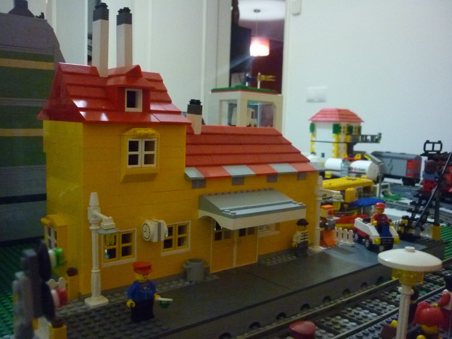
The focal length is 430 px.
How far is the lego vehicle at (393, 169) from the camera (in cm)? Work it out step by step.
Opposite edges: (371, 154), (421, 158)
Real size ~ 15.7 cm
Apparent size = sqrt((421 - 371)**2 + (158 - 154)**2) = 50 px
Distance from the camera = focal length * real size / apparent size = 430 * 15.7 / 50 = 135.0 cm
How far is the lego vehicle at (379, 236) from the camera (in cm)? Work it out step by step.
Opposite edges: (354, 234), (400, 240)
Real size ~ 5.8 cm
Apparent size = sqrt((400 - 354)**2 + (240 - 234)**2) = 46 px
Distance from the camera = focal length * real size / apparent size = 430 * 5.8 / 46 = 54.2 cm
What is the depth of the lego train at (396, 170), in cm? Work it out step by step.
Opposite edges: (371, 154), (421, 158)
Real size ~ 15.6 cm
Apparent size = sqrt((421 - 371)**2 + (158 - 154)**2) = 50 px
Distance from the camera = focal length * real size / apparent size = 430 * 15.6 / 50 = 134.2 cm
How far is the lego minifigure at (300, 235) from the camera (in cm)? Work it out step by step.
Opposite edges: (302, 218), (298, 257)
Real size ~ 4.3 cm
Apparent size = sqrt((302 - 298)**2 + (257 - 218)**2) = 39 px
Distance from the camera = focal length * real size / apparent size = 430 * 4.3 / 39 = 47.4 cm
